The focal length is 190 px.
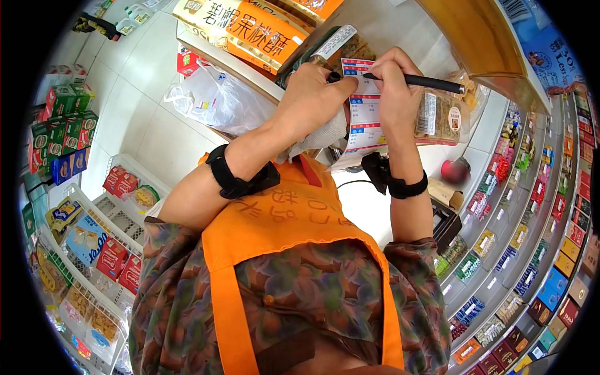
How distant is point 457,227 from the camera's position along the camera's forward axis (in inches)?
50.20

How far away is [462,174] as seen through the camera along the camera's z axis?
4.422 feet

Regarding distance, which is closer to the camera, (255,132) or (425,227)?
(255,132)

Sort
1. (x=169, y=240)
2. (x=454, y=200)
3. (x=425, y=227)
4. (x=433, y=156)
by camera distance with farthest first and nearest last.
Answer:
(x=433, y=156), (x=454, y=200), (x=425, y=227), (x=169, y=240)

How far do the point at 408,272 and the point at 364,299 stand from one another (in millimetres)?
122

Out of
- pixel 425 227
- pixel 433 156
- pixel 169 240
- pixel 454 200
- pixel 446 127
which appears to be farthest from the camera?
pixel 433 156

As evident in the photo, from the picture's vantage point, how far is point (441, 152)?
1544 millimetres

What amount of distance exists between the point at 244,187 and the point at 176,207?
0.313ft

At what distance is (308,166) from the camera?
0.387 m

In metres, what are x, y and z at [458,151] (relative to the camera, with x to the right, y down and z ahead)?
(1.527, -0.430, 1.572)

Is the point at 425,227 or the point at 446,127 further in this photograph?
the point at 446,127

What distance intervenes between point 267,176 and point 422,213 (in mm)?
232

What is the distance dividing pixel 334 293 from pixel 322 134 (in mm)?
170

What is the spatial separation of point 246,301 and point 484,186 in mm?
1986

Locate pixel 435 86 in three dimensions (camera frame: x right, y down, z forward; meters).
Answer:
(0.119, -0.103, 0.139)

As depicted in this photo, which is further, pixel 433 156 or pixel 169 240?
pixel 433 156

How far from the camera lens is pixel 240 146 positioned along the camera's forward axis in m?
0.183

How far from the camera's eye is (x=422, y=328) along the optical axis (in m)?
0.156

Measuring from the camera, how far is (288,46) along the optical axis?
207 mm

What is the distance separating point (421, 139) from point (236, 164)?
1.051ft

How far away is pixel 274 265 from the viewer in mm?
171

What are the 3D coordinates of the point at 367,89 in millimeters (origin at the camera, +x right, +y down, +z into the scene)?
(72, -136, 221)

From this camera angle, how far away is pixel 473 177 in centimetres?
134.1
